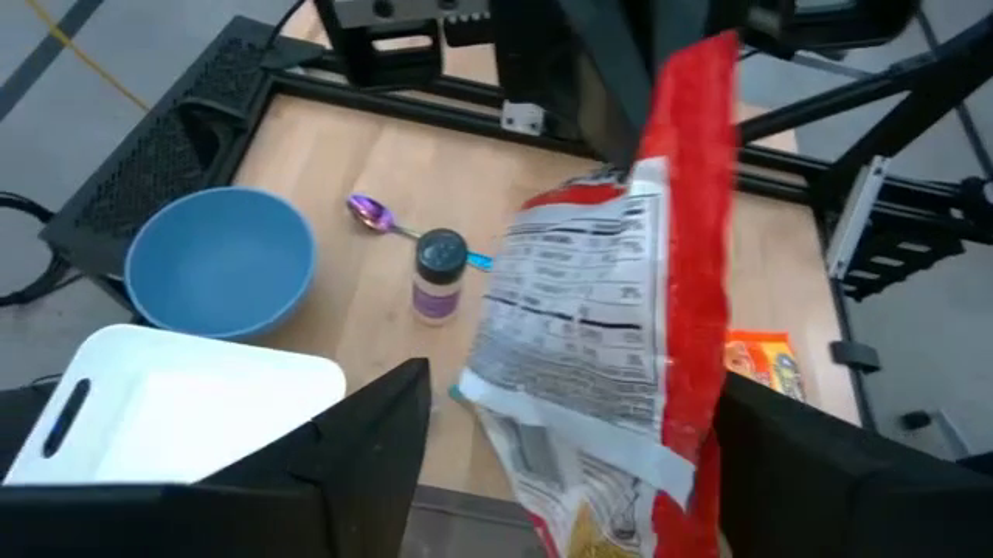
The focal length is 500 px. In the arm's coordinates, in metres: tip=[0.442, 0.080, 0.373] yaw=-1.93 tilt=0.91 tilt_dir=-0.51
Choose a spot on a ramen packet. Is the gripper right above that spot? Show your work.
Ramen packet: at (622, 324)
Where the gripper would land: (546, 372)
Gap right in the image ≈ 0.009 m
Gap up in the image ≈ 0.000 m
Image right, in the arm's axes = (cos(yaw), sin(yaw)) = (cos(-1.93), sin(-1.93)) = (-0.352, -0.936)
Image up, in the arm's axes = (-sin(yaw), cos(yaw)) = (0.936, -0.352)
Move = gap right × image right + gap up × image up = 0.009 × (-0.352, -0.936) + 0.000 × (0.936, -0.352) = (-0.003, -0.008) m
Goal = tip + move = (0.442, 0.080) + (-0.003, -0.008) = (0.439, 0.072) m
Length of the move = √((-0.003)² + (-0.008)²) = 0.009 m
Lined up (within 0.02 m)? 0.009 < 0.02, so yes
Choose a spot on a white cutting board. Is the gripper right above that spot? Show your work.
White cutting board: at (171, 405)
Where the gripper would land: (546, 372)
Gap right in the image ≈ -0.232 m
Gap up in the image ≈ 0.094 m (measured parallel to the ground, though from here the point appears below the landing spot)
Image right, in the arm's axes = (cos(yaw), sin(yaw)) = (cos(-1.93), sin(-1.93)) = (-0.352, -0.936)
Image up, in the arm's axes = (-sin(yaw), cos(yaw)) = (0.936, -0.352)
Move = gap right × image right + gap up × image up = -0.232 × (-0.352, -0.936) + 0.094 × (0.936, -0.352) = (0.170, 0.184) m
Goal = tip + move = (0.442, 0.080) + (0.170, 0.184) = (0.612, 0.264) m
Length of the move = √(0.170² + 0.184²) = 0.251 m
Lined up (within 0.02 m)? 0.251 ≥ 0.02, so no
